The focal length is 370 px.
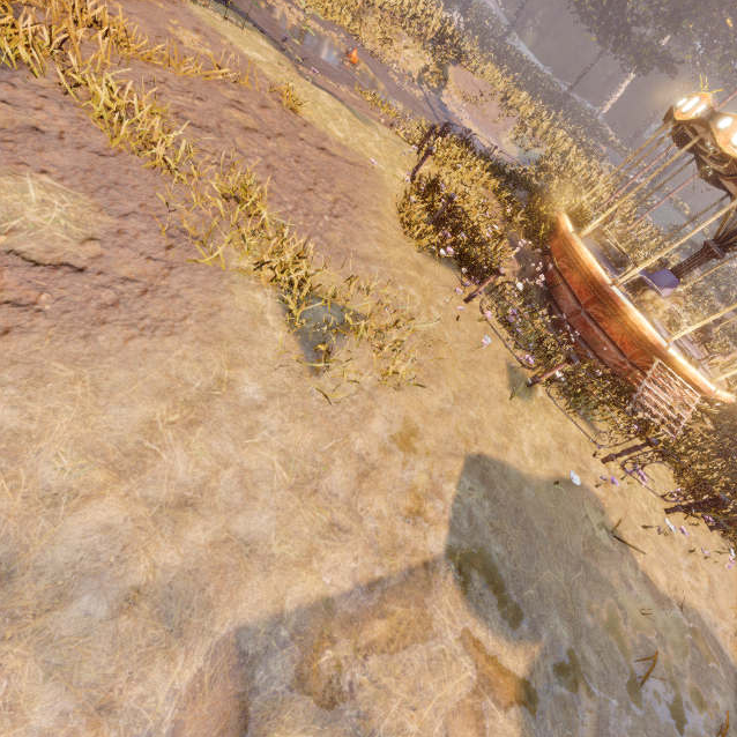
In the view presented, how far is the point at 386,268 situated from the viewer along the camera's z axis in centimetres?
634

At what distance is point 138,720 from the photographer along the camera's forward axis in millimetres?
2122

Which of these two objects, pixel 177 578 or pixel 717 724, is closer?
pixel 177 578

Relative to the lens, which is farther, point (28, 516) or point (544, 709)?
point (544, 709)

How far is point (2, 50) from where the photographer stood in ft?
12.8

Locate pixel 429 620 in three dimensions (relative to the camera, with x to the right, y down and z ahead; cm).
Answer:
(56, 231, 339)

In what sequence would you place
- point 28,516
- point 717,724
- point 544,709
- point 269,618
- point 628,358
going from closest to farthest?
1. point 28,516
2. point 269,618
3. point 544,709
4. point 717,724
5. point 628,358

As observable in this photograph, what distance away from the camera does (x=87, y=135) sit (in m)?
4.08

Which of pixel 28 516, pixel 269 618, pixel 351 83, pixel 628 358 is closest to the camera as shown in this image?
pixel 28 516

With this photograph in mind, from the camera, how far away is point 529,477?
215 inches

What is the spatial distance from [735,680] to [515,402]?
517 centimetres

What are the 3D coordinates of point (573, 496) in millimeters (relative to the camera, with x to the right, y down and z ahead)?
(3239, 2013, 5835)

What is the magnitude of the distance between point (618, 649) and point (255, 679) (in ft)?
15.0

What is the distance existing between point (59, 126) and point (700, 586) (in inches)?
454

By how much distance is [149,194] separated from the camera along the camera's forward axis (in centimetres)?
413

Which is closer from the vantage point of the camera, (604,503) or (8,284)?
(8,284)

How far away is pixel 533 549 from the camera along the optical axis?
466 cm

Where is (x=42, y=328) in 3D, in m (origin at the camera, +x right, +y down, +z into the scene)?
(-2.47, -0.30, 2.80)

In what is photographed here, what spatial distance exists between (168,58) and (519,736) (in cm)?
949

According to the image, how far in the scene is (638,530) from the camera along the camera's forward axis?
6.38 m

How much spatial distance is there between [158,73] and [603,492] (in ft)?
32.2

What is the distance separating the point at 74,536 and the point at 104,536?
16 centimetres

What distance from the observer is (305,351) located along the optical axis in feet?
13.9
